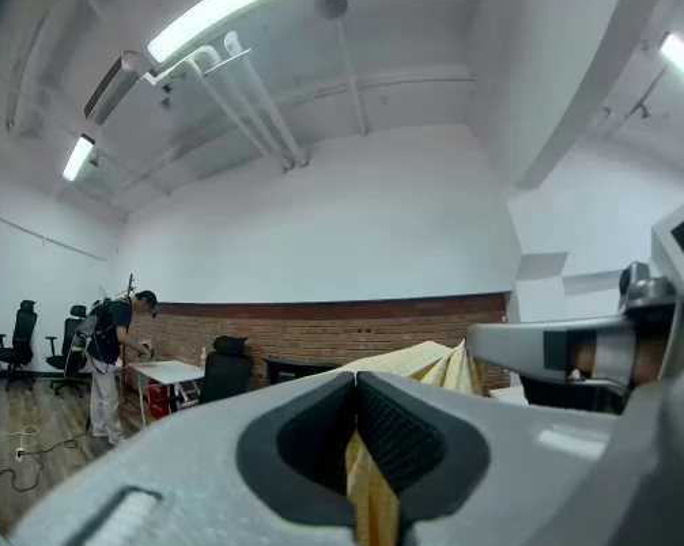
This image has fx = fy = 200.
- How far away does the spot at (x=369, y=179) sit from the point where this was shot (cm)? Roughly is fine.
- 168cm
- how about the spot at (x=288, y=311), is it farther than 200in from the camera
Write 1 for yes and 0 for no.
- 0
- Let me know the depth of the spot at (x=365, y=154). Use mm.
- 1766mm
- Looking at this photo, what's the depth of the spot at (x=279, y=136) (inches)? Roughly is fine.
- 70in
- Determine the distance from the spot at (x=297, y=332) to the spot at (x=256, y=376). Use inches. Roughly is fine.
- 23in
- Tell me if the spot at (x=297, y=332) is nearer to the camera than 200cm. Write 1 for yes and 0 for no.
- 1
